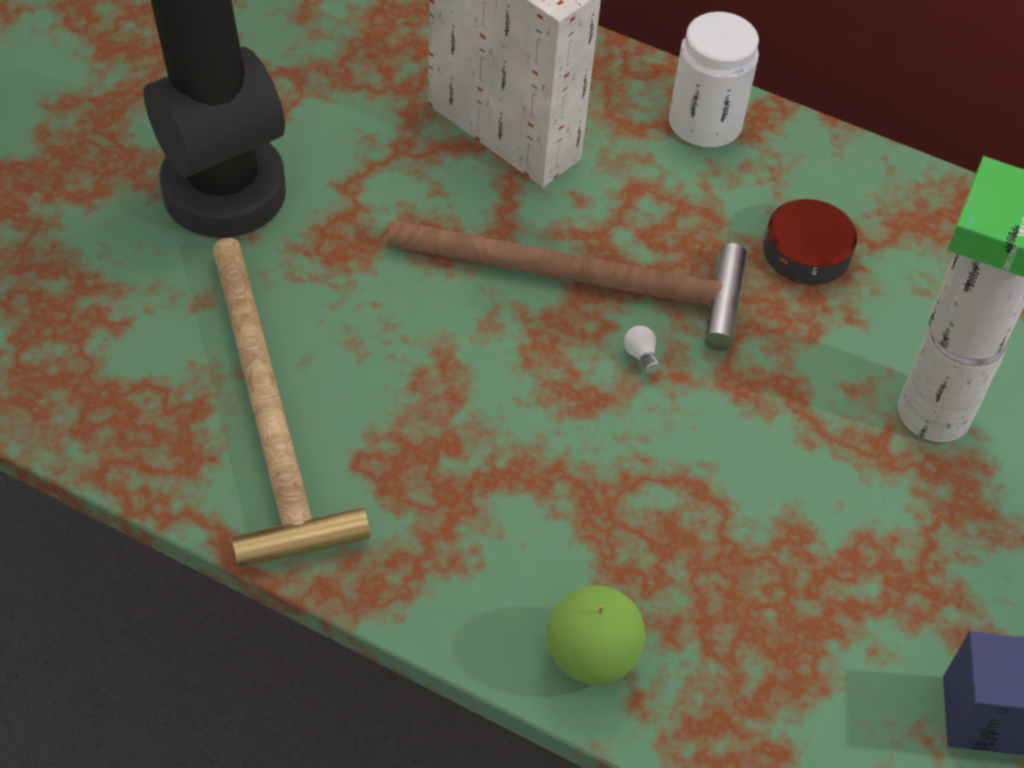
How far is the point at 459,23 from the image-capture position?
5.151 feet

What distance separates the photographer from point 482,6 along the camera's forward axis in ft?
5.015

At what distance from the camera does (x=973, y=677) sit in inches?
49.30

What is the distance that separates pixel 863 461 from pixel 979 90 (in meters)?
0.540

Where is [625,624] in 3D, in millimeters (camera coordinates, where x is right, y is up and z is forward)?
(87, -184, 1278)

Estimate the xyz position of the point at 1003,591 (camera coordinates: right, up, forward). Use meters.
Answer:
(0.410, -0.173, 1.389)

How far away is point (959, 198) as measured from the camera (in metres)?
1.654

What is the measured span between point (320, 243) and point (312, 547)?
0.342 meters

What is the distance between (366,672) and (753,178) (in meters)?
0.949

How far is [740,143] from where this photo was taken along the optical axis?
1683mm

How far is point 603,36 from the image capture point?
69.56 inches

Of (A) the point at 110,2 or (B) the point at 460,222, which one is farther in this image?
(A) the point at 110,2

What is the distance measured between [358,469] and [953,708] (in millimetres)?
524

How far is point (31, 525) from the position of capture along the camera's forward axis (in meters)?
2.362

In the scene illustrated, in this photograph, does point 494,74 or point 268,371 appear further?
point 494,74

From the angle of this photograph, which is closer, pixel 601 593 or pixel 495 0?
pixel 601 593

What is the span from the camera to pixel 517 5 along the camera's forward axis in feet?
4.890
